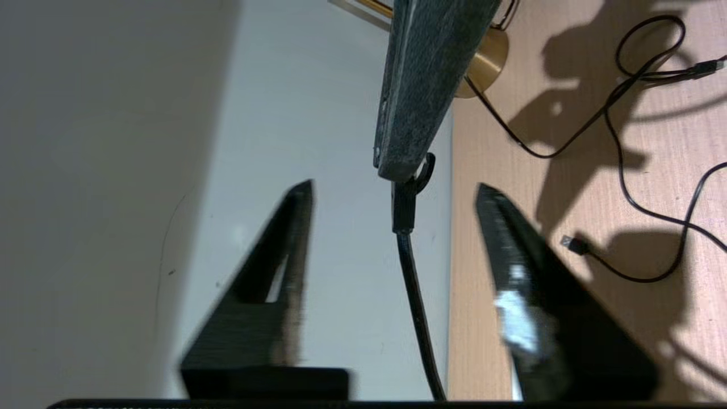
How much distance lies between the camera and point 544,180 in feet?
1.513

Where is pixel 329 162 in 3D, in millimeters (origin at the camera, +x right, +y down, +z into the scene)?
(-44, -61, 485)

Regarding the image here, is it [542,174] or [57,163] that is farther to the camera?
[542,174]

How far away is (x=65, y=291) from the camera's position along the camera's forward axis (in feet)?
1.036

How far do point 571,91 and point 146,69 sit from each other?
488mm

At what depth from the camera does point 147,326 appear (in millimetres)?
344

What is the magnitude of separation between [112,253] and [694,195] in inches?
20.90

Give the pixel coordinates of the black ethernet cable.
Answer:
[417, 312]

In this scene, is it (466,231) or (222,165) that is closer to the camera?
(222,165)

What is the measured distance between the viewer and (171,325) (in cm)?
35.4

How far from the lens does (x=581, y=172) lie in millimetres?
422

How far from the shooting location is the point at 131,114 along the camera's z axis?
368 millimetres

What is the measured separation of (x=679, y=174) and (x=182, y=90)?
504 millimetres

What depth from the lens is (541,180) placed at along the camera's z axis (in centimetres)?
46.6

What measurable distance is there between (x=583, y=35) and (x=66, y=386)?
0.652 meters

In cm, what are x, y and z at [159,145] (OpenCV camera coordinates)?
(-20.9, -6.5, 37.6)

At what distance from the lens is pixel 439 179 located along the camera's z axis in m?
0.594

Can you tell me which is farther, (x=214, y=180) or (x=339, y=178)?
(x=339, y=178)
